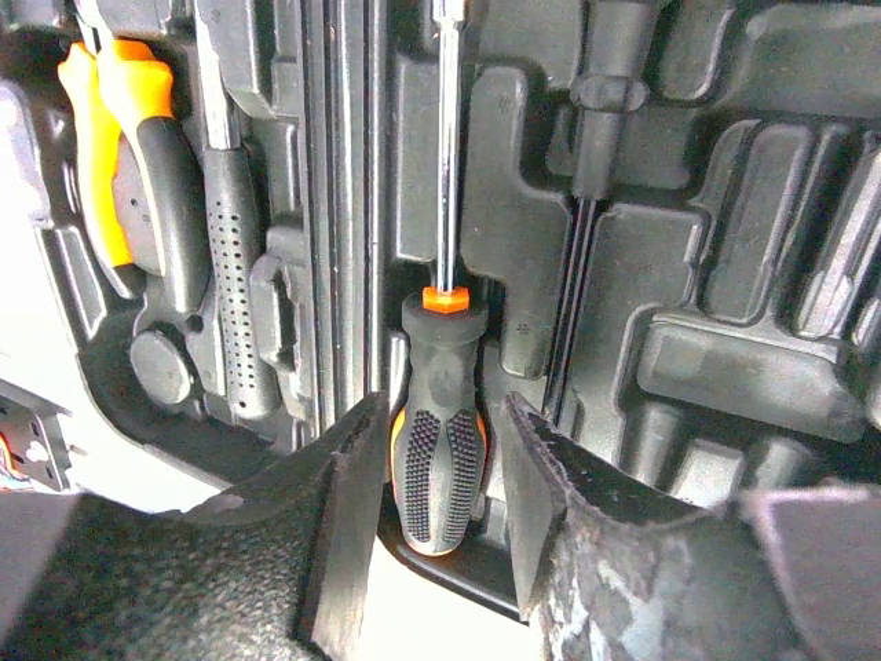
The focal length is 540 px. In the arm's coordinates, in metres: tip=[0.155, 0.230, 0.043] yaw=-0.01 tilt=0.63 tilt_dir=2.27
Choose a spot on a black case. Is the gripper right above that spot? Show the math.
Black case: at (716, 358)
Where the gripper would land: (462, 383)
Error right in the picture ≈ 0.065 m
Error up in the picture ≈ 0.016 m
Picture right, in the arm's axes = (cos(yaw), sin(yaw)) = (cos(-0.01), sin(-0.01)) = (1.000, -0.010)
Picture up, in the arm's axes = (-sin(yaw), cos(yaw)) = (0.010, 1.000)
Move = error right · picture right + error up · picture up = 0.065 · (1.000, -0.010) + 0.016 · (0.010, 1.000) = (0.065, 0.015) m
Target = tip + move = (0.155, 0.230) + (0.065, 0.015) = (0.220, 0.245) m
Distance to move = √(0.065² + 0.015²) = 0.067 m
Lined up (within 0.02 m)? 0.067 ≥ 0.02, so no
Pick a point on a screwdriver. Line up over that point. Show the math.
Screwdriver: at (437, 460)
Where the gripper would land: (462, 383)
Error right in the picture ≈ -0.007 m
Error up in the picture ≈ -0.026 m
Picture right, in the arm's axes = (cos(yaw), sin(yaw)) = (cos(-0.01), sin(-0.01)) = (1.000, -0.010)
Picture up, in the arm's axes = (-sin(yaw), cos(yaw)) = (0.010, 1.000)
Move = error right · picture right + error up · picture up = -0.007 · (1.000, -0.010) + (-0.026) · (0.010, 1.000) = (-0.007, -0.026) m
Target = tip + move = (0.155, 0.230) + (-0.007, -0.026) = (0.148, 0.204) m
Distance to move = √((-0.007)² + (-0.026)²) = 0.027 m
Lined up before moving (within 0.02 m)? 0.027 ≥ 0.02, so no
